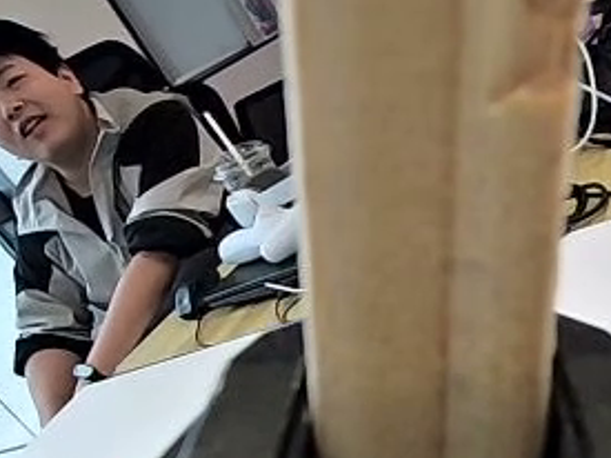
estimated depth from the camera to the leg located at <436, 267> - 61 mm.
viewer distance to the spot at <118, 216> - 1153 mm.
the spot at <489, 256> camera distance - 60 mm.
